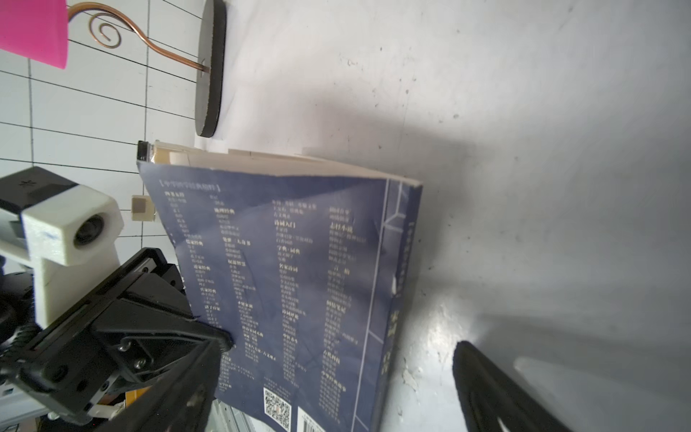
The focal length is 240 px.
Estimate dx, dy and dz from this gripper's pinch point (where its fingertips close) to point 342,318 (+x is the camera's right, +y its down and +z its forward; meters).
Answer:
(0.003, -0.006, 0.017)

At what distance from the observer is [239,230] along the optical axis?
4.73 inches

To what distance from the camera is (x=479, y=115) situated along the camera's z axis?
9.8 cm

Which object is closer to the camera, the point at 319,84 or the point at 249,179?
the point at 249,179

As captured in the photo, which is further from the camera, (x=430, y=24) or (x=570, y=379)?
(x=430, y=24)

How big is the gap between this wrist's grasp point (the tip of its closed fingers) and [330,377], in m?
0.047

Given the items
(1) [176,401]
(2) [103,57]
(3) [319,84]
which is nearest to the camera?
(1) [176,401]

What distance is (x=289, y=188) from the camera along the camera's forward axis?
0.099 metres

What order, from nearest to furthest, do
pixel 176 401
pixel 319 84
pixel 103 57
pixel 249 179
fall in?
pixel 176 401
pixel 249 179
pixel 319 84
pixel 103 57

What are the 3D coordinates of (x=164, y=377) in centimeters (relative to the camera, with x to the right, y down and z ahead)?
(-5.0, 4.4, 7.1)

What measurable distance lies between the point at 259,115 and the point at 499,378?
0.286 metres

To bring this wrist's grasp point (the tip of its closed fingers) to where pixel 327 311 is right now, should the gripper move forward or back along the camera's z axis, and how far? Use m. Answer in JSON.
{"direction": "forward", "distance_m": 0.021}

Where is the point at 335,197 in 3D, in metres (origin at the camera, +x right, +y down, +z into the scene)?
(0.000, -0.007, 0.093)

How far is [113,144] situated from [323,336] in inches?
26.32

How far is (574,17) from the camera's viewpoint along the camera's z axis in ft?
0.253

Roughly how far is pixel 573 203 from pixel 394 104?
0.086 m

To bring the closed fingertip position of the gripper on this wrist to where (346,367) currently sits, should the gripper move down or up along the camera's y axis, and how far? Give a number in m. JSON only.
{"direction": "down", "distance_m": 0.020}

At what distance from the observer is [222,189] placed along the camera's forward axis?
0.362 ft

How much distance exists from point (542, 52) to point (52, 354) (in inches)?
10.60

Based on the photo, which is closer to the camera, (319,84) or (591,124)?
(591,124)

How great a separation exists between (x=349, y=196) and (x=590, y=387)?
0.092m

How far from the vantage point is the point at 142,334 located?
0.157 meters

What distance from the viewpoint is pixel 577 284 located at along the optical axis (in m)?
0.076

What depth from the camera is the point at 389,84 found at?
0.133 metres

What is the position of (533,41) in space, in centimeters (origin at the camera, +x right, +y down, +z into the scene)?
(7.0, -5.7, 8.5)

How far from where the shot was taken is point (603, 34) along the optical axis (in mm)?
72
